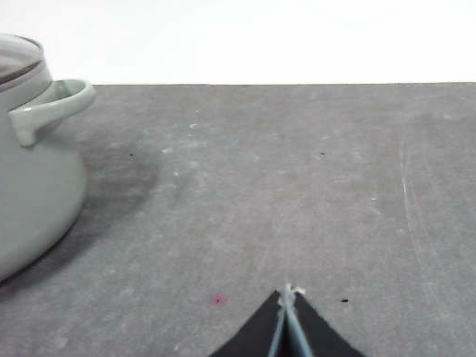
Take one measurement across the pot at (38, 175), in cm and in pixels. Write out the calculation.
True size: about 15.3 cm
Opposite edges: (41, 49), (41, 253)
Size in pixels = 253 - 49 = 204 px
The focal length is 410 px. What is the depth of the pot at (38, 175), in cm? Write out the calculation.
Depth = focal length * true size / size in pixels = 410 * 15.3 / 204 = 30.8 cm
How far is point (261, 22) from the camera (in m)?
0.652
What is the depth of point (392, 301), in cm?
29.3
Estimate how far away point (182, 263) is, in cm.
32.7
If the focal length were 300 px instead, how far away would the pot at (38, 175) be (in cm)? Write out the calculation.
Depth = focal length * true size / size in pixels = 300 * 15.3 / 204 = 22.5 cm
